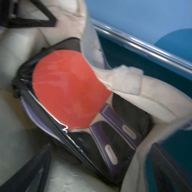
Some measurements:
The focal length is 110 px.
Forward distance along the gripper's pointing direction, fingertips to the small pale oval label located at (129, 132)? 3.8 inches forward.
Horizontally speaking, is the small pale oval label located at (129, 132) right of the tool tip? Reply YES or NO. YES
